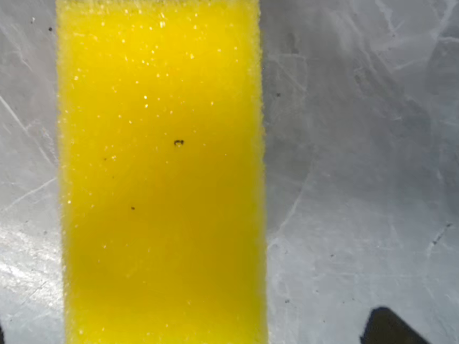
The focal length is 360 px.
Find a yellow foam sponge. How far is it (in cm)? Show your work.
Pixel: (158, 59)
Edge pixels: (60, 181), (263, 177)
Span in pixels = √((263 − 60)² + (181 − 177)²) = 203 px
Real span ≈ 6.9 cm
Distance from the camera = focal length × real span ÷ span in pixels = 360 × 6.9 ÷ 203 = 12.2 cm
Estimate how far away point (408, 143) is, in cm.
18.2
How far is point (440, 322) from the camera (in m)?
0.183
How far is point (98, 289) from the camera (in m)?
0.121
